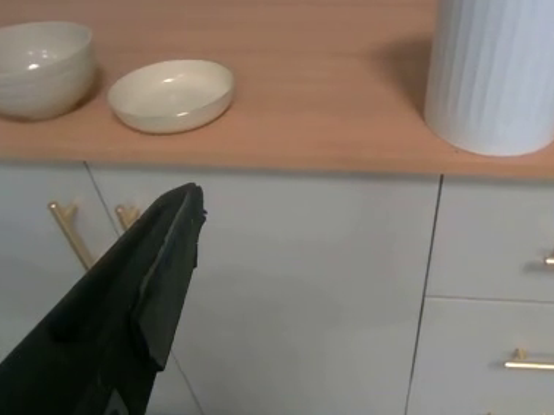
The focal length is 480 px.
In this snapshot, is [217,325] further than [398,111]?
Yes

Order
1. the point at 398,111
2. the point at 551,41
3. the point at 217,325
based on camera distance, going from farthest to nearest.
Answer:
the point at 217,325 → the point at 398,111 → the point at 551,41

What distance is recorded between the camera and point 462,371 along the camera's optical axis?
2.519 feet

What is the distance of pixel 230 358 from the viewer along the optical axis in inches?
34.03

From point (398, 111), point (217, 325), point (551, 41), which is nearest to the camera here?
point (551, 41)

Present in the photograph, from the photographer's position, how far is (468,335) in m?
0.693

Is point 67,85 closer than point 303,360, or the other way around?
point 67,85

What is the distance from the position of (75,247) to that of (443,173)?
0.473 meters

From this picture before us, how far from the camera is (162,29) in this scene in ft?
2.510

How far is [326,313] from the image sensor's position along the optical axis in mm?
708

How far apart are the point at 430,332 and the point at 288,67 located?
0.435 m

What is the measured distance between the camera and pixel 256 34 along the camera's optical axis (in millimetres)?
713

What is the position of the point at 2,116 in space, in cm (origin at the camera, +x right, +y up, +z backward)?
(-31.1, 10.5, -60.4)

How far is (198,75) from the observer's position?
0.603 metres

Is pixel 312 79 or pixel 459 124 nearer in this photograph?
pixel 459 124

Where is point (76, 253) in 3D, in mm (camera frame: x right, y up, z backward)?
(-258, -61, -673)

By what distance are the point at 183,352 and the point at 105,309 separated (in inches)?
32.47

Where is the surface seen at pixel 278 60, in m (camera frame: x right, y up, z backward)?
(0.004, 0.195, -0.646)

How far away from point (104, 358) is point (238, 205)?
496mm

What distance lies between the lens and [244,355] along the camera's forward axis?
845 mm

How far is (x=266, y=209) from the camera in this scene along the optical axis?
571 millimetres

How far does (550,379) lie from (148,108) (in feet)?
2.407

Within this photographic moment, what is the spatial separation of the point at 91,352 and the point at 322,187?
464 millimetres
